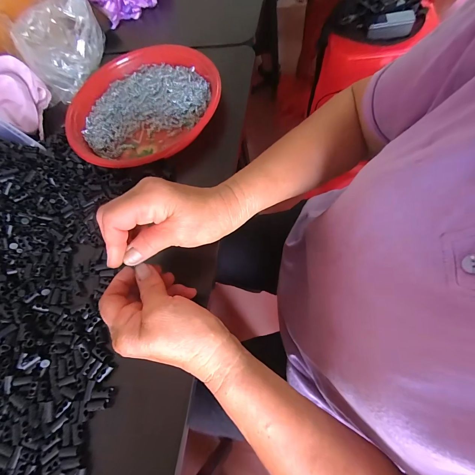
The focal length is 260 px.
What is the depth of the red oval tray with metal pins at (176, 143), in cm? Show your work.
Opposite edges: (69, 105), (218, 105)
Actual size ≈ 22.8 cm
Size in the image = 218 - 69 = 149 px
Distance = focal length × actual size / size in the image = 260 × 22.8 / 149 = 39.8 cm
